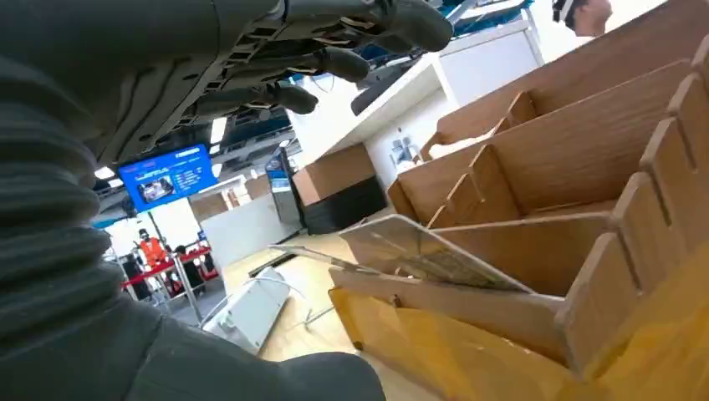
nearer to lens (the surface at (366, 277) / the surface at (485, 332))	the surface at (485, 332)
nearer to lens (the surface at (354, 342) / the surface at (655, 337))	the surface at (655, 337)
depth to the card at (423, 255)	12.6 cm
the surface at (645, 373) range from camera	10.4 cm
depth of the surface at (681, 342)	11.1 cm
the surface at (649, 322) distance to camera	10.6 cm
